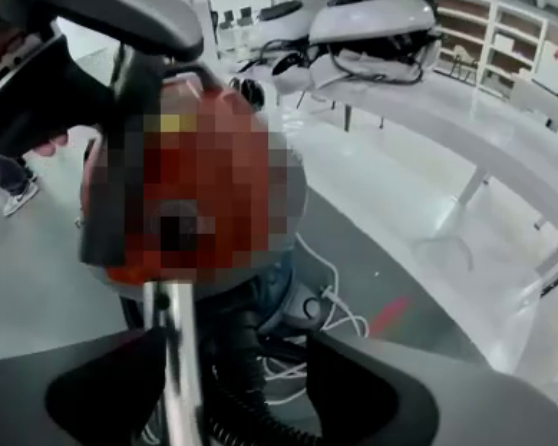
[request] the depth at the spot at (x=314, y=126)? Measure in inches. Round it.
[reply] roughly 55in
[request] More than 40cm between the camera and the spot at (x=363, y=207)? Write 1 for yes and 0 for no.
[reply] 1
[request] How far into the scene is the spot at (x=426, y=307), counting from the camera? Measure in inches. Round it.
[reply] roughly 19in
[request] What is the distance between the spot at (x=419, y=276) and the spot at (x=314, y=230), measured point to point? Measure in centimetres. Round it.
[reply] roughly 37cm
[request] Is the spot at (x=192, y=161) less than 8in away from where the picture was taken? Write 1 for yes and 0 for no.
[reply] 1
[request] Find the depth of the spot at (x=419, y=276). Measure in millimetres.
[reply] roughly 633mm
